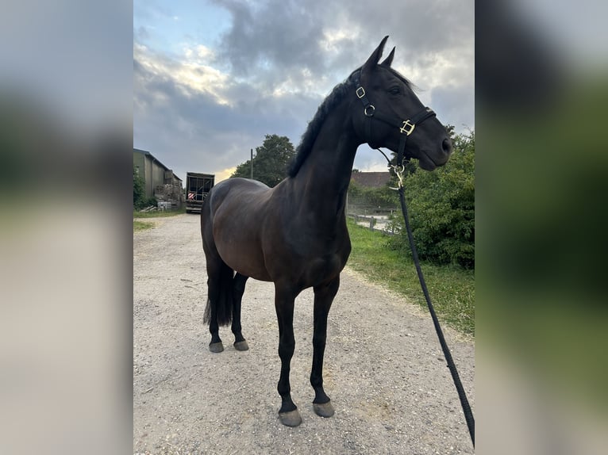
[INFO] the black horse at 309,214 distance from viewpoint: 197.5 cm
